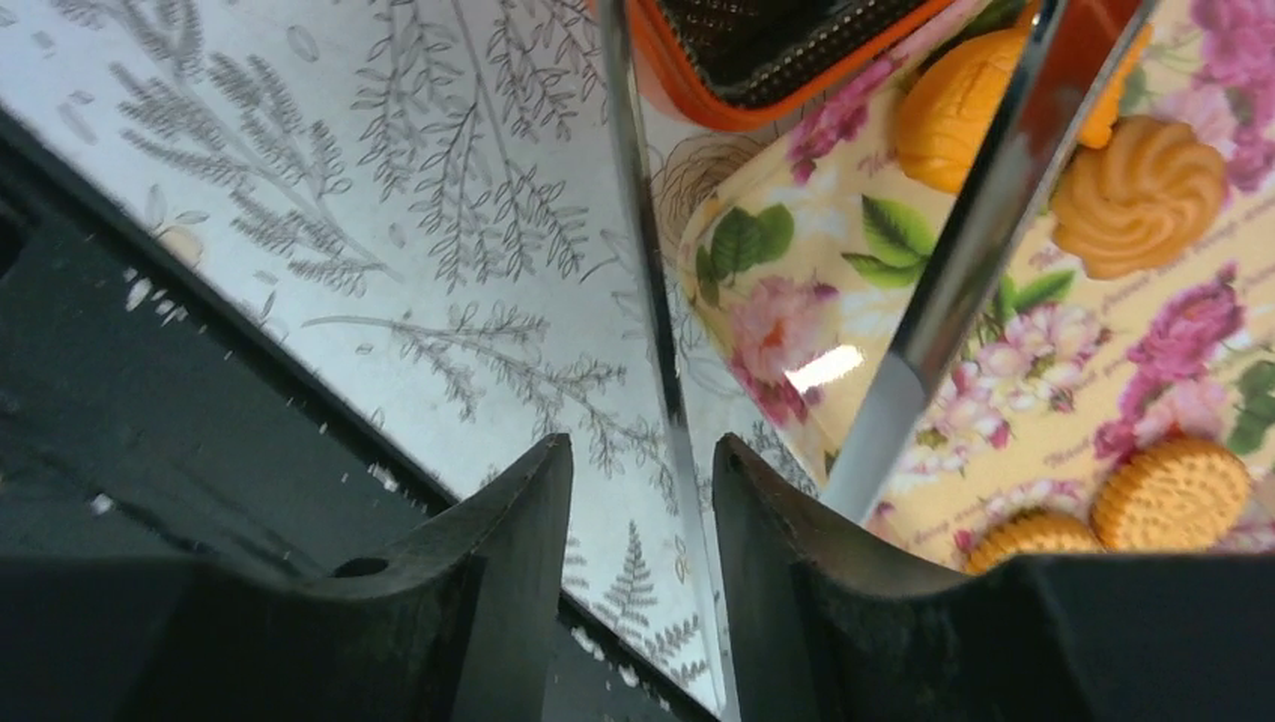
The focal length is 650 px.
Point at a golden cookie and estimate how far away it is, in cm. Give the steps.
Pixel: (1042, 533)
Edge pixels: (975, 548), (1086, 527)
Span in pixels = sqrt((1086 - 975)^2 + (548 - 527)^2) = 113 px
Actual span ≈ 3.6 cm
Depth = focal length * actual span / span in pixels = 650 * 3.6 / 113 = 20.7 cm
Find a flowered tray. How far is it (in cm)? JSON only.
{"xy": [1104, 361], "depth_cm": 19.9}
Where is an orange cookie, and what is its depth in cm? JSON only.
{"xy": [1170, 500], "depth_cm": 20.9}
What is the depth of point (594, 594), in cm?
21.9
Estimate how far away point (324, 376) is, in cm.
18.0
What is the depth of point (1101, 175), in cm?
16.7
